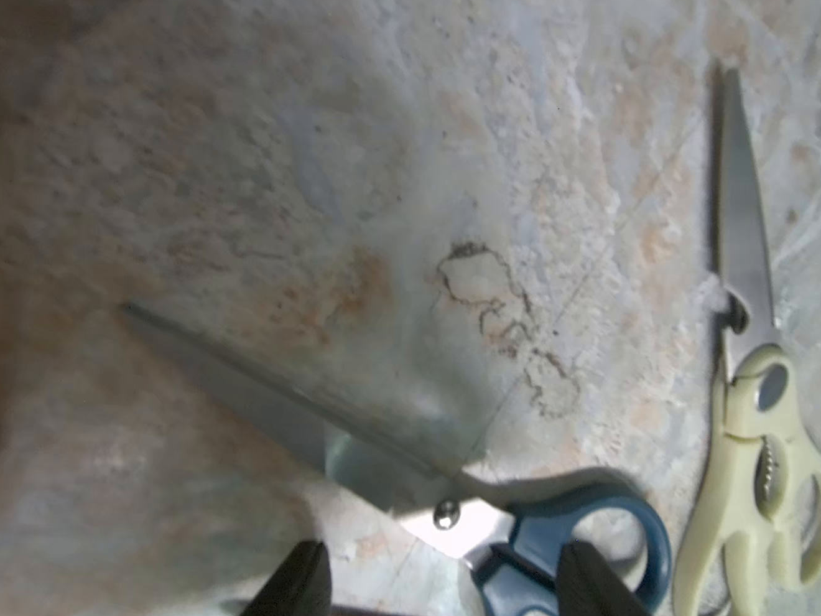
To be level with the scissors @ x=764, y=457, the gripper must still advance 5 cm.
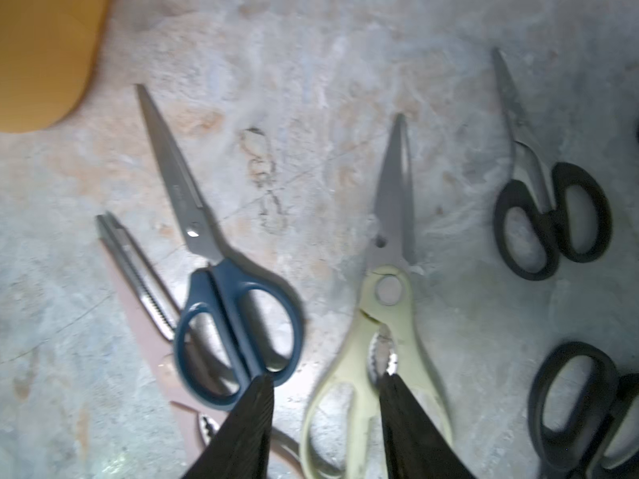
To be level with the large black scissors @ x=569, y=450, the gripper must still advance 2 cm.
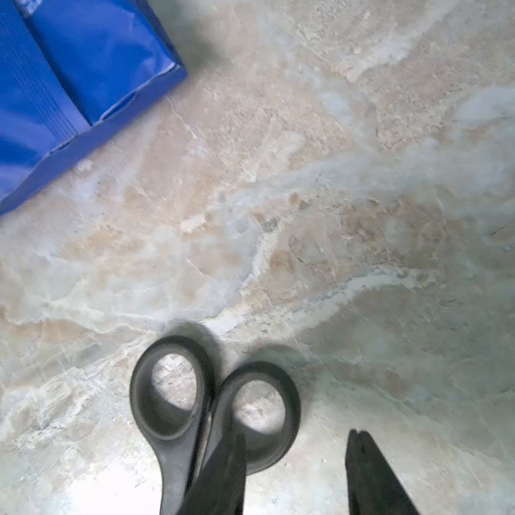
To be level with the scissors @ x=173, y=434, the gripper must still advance 2 cm.
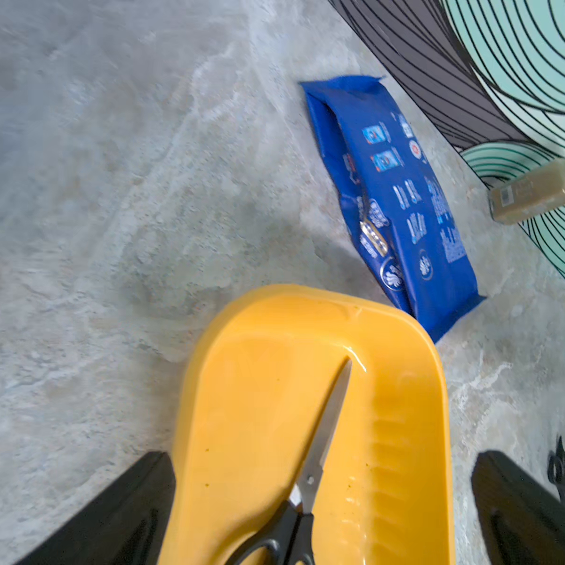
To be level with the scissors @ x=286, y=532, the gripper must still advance 4 cm.
